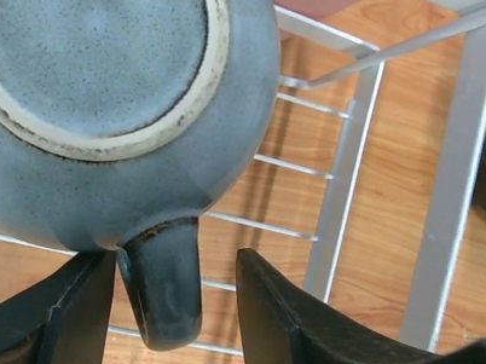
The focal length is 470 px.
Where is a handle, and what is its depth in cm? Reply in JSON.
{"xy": [158, 260], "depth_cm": 11.0}
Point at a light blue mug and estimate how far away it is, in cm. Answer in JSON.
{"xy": [75, 53], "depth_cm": 9.0}
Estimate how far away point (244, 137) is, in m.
0.106
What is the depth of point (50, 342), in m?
0.081
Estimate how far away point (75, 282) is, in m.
0.108
